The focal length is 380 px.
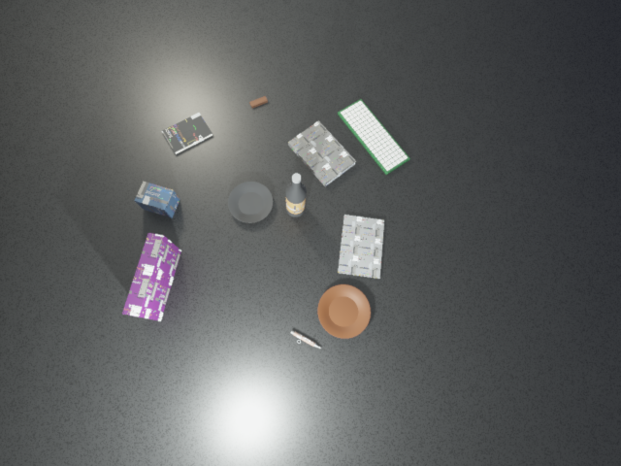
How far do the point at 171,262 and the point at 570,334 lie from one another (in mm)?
1546

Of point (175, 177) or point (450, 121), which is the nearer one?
point (175, 177)

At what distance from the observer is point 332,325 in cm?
143.0

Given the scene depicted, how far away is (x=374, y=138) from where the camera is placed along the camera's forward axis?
65.28 inches

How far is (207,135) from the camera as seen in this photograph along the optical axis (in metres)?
1.625

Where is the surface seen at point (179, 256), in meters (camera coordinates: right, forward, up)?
(-0.510, 1.478, -0.092)

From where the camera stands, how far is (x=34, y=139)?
1.597m

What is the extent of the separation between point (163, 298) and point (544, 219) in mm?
1570

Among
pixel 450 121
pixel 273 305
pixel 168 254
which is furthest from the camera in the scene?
pixel 450 121

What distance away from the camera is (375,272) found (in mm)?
1496

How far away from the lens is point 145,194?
4.753 ft

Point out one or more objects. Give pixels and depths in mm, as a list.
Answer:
- keyboard (374, 136): 1661 mm
- box (157, 199): 1446 mm
- book (321, 153): 1617 mm
- bottle (295, 196): 1362 mm

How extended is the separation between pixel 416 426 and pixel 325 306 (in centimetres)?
52.9

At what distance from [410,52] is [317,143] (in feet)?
2.234

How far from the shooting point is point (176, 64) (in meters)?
1.736

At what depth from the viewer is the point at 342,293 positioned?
146.8 cm

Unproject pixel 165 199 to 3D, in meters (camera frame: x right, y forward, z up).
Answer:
(-0.551, 1.447, 0.127)

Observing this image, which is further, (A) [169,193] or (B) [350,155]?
(B) [350,155]
